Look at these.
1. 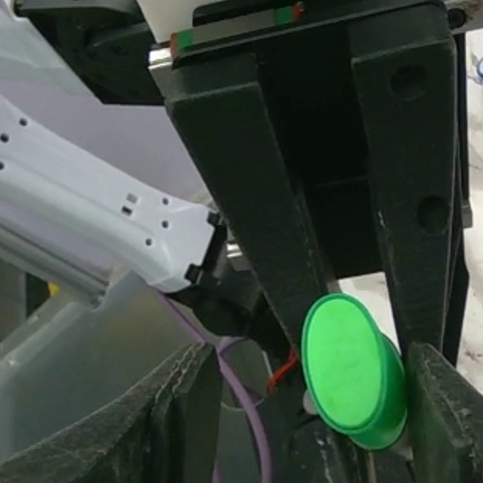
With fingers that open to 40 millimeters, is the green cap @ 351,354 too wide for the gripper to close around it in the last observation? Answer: no
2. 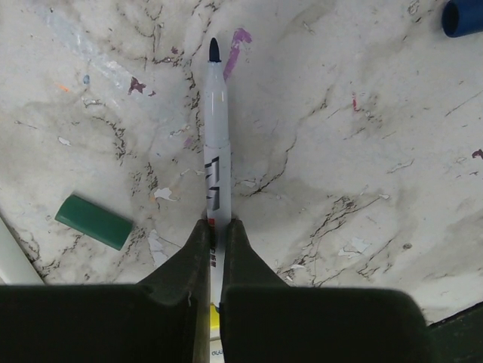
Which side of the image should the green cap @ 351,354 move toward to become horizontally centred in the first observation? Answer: left
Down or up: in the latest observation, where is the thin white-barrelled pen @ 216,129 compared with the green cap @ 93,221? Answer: up
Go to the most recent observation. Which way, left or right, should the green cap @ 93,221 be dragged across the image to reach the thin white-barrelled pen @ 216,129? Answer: right
